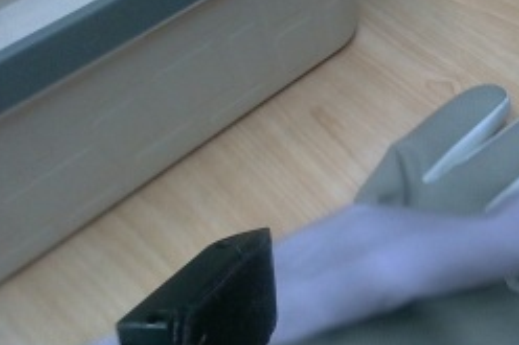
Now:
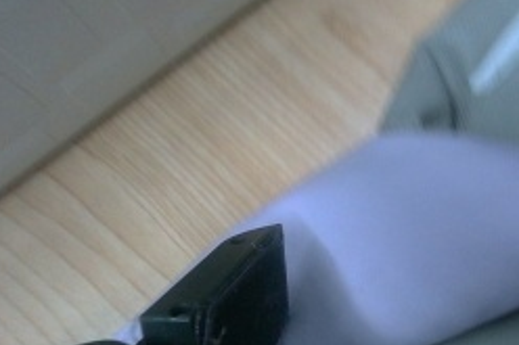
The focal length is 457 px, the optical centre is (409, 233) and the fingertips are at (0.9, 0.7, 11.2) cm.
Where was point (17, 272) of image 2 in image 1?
[92, 278]
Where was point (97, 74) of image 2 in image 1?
[157, 148]
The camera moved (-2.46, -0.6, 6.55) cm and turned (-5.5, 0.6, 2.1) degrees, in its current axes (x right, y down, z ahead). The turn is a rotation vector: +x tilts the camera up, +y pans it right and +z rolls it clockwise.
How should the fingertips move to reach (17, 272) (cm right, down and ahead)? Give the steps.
Same point in image 1: (92, 278)
Lens distortion: small
Without the rotation = (92, 278) rotated by (5.5, -0.6, -2.1) degrees = (88, 246)
Disparity in x = 88 - 17 = 71 px
Pixels from centre = 88 - 409 = -321 px
Depth = (focal length * move right - pixels from centre * move ahead) / disparity = (457 * (-2.46) - (-321) * 6.55) / 71 = (-1124.22 - (-2102.55)) / 71 = 978.33 / 71 = 13.8 cm
Right of the camera ~ -12.0 cm
Down from the camera ~ 1.2 cm
From the fingertips = (right, down, depth) - fingertips = (-12.0, 1.2, 13.8) - (0.9, 0.7, 11.2) = (-12.9, 0.5, 2.6) cm
Would the fingertips close on that exact spot? no
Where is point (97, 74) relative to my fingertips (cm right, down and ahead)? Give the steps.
Same point in image 1: (157, 148)
Lens distortion: small
Without the rotation = (157, 148) rotated by (5.5, -0.6, -2.1) degrees = (141, 111)
Disparity in x = 141 - 97 = 44 px
Pixels from centre = 141 - 409 = -268 px
Depth = (focal length * move right - pixels from centre * move ahead) / disparity = (457 * (-2.46) - (-268) * 6.55) / 44 = (-1124.22 - (-1755.4)) / 44 = 631.18 / 44 = 14.3 cm
Right of the camera = (x - centre x) * depth / focal length = (97 - 409) * 14.3 / 457 = -9.8 cm
Down from the camera = (y - centre y) * depth / focal length = (74 - 233) * 14.3 / 457 = -5.0 cm
From the fingertips = (right, down, depth) - fingertips = (-9.8, -5.0, 14.3) - (0.9, 0.7, 11.2) = (-10.7, -5.7, 3.1) cm
Would the fingertips close on that exact spot? no
